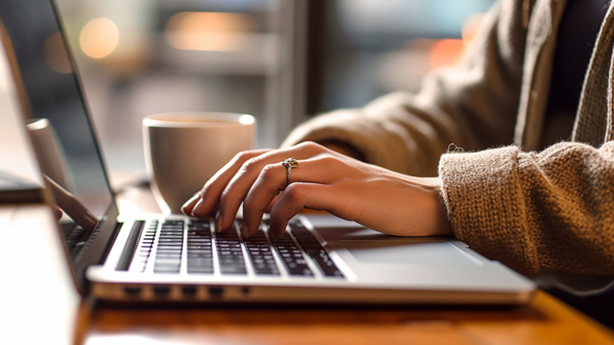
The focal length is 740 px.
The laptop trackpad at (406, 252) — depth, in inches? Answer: 16.5
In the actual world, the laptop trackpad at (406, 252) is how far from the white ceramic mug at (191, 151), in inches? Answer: 7.5
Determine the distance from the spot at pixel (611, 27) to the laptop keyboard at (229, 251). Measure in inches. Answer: 12.6
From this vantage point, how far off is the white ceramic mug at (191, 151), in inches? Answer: 21.0
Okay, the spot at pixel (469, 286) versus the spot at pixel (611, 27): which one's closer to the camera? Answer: spot at pixel (469, 286)
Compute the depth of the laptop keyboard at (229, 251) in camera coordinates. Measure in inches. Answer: 16.0
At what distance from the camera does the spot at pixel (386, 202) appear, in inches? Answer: 18.0
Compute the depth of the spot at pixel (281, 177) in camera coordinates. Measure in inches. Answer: 18.0
